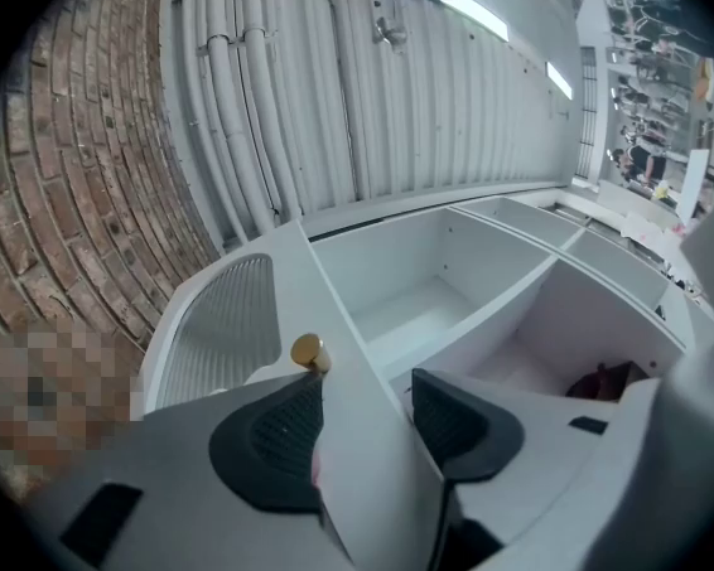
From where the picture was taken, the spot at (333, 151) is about 112 centimetres away.
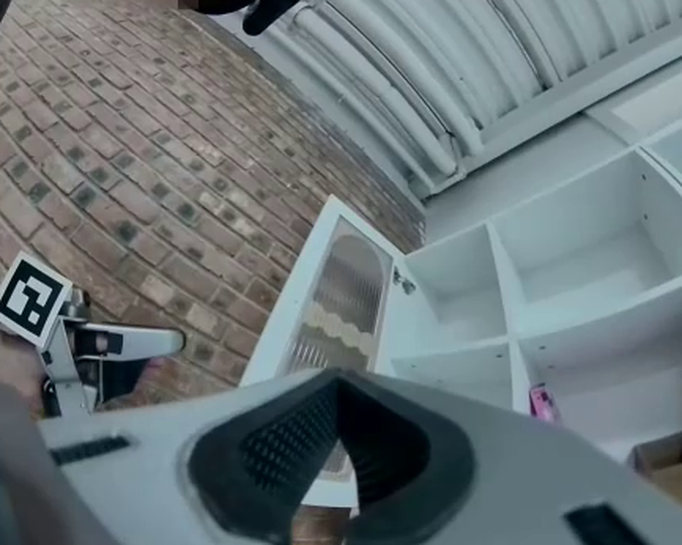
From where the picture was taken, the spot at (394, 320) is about 60 centimetres away.
